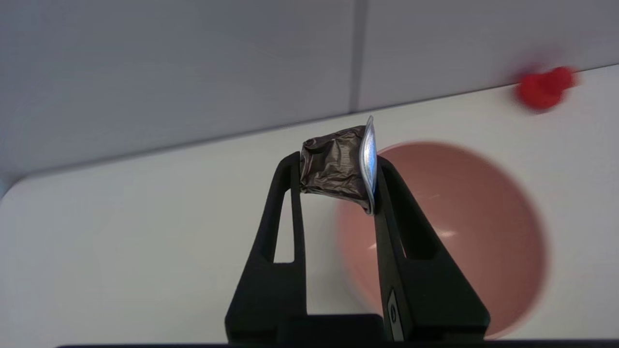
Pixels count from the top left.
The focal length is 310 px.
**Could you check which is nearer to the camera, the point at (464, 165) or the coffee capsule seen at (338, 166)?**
The coffee capsule seen at (338, 166).

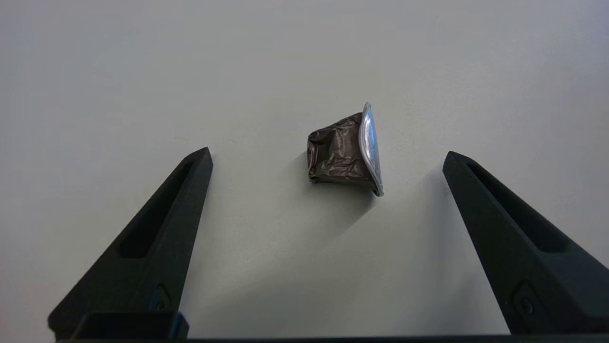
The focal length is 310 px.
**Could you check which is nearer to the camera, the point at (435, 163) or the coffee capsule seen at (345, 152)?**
The coffee capsule seen at (345, 152).

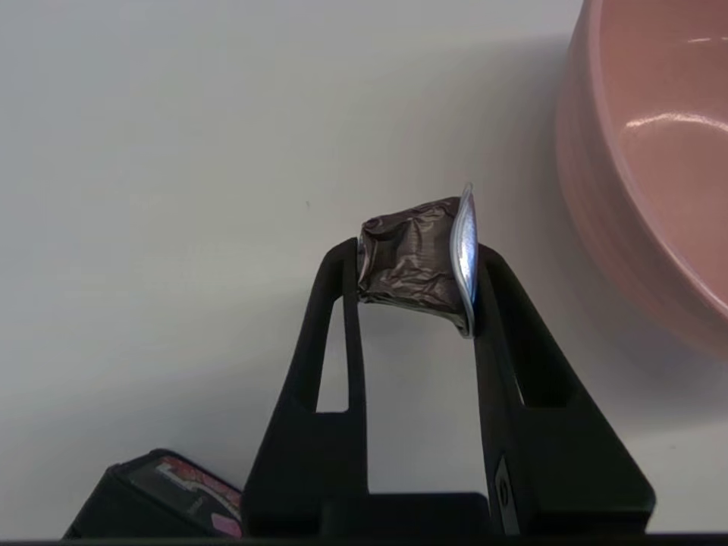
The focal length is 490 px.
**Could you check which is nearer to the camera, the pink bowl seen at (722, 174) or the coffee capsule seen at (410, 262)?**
The coffee capsule.

